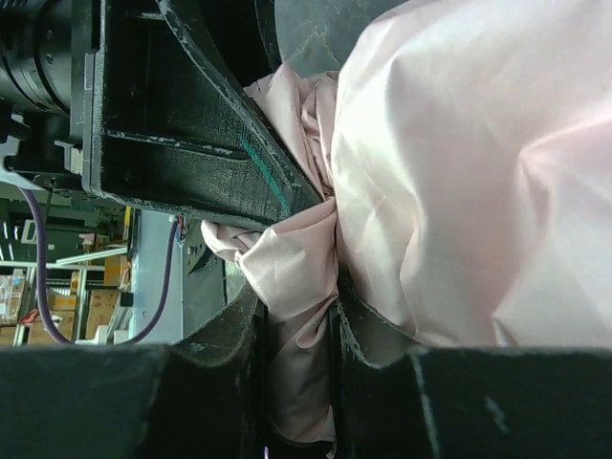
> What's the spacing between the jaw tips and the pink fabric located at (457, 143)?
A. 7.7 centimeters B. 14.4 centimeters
A.
